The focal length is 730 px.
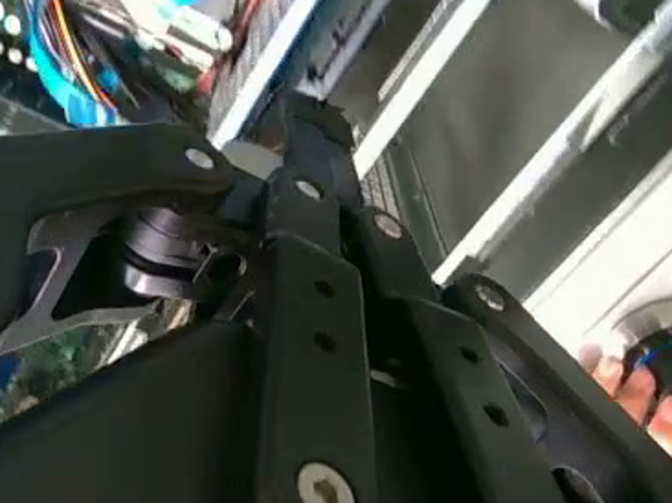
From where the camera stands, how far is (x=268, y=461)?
0.07 meters

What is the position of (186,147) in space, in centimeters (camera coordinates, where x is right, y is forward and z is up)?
(-2.4, 11.3, 1.6)

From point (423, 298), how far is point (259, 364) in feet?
0.14

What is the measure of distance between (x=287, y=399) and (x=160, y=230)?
0.04 m

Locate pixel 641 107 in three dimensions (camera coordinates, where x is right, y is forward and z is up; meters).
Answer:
(0.078, 0.194, 0.038)

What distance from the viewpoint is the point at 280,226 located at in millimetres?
109

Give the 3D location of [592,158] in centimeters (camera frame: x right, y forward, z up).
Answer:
(6.9, 20.4, 2.5)

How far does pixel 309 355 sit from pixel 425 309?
0.03m

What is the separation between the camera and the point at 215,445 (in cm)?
7.3

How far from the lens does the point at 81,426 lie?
2.60 inches

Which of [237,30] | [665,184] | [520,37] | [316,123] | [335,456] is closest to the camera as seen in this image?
[335,456]

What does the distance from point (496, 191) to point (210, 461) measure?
0.702 feet

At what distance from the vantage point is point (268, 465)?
0.214 ft

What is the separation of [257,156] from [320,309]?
5.0cm

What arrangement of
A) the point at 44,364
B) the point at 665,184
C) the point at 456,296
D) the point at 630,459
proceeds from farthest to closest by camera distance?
the point at 44,364
the point at 665,184
the point at 456,296
the point at 630,459

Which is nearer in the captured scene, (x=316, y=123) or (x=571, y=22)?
(x=316, y=123)

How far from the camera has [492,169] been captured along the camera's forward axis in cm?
27.6

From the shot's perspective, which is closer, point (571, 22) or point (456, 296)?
point (456, 296)

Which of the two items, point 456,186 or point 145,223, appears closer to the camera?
point 145,223

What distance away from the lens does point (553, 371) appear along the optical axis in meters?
0.11

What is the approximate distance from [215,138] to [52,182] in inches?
5.41

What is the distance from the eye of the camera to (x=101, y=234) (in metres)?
0.10

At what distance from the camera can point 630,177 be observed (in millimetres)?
207
